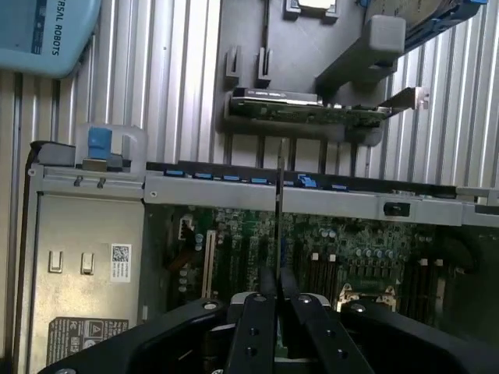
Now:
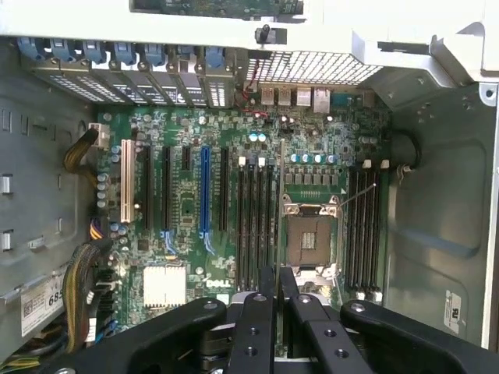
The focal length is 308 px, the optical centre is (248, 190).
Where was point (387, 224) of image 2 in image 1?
[434, 312]
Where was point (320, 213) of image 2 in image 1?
[376, 301]
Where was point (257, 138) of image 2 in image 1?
[328, 234]
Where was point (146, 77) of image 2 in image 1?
hidden
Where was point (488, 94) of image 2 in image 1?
out of view
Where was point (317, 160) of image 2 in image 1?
[378, 255]
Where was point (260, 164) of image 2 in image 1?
[331, 260]
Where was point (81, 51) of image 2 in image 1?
hidden
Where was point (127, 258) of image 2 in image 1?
hidden
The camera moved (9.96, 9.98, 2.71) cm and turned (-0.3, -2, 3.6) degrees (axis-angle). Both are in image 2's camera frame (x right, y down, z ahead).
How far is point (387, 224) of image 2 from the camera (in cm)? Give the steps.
In image 1: (434, 312)
Lens distortion: small
Without the rotation = (434, 312) rotated by (0.3, 2, -3.6) degrees = (456, 300)
Parallax in y = 300 - 224 = 76 px
Pixels from centre = 300 - 190 = 110 px
Depth = (focal length * move down - pixels from centre * move ahead) / parallax = (308 * 9.98 - 110 * 2.71) / 76 = (3073.84 - 298.1) / 76 = 2775.74 / 76 = 36.5 cm
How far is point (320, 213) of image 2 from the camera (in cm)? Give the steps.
In image 1: (376, 301)
Lens distortion: small
Without the rotation = (376, 301) rotated by (0.3, 2, -3.6) degrees = (395, 292)
Parallax in y = 292 - 213 = 79 px
Pixels from centre = 292 - 190 = 102 px
Depth = (focal length * move down - pixels from centre * move ahead) / parallax = (308 * 9.98 - 102 * 2.71) / 79 = (3073.84 - 276.42) / 79 = 2797.42 / 79 = 35.4 cm
